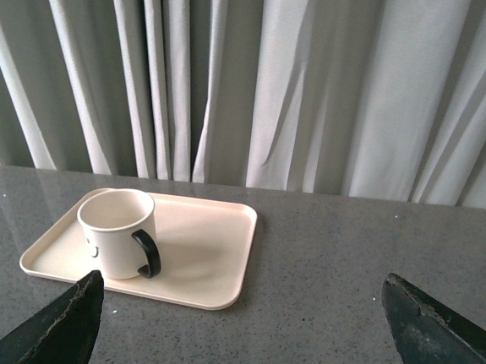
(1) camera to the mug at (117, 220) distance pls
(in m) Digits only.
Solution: 0.455
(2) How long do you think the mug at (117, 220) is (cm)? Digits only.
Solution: 11.9
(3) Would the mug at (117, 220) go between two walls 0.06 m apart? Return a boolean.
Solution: false
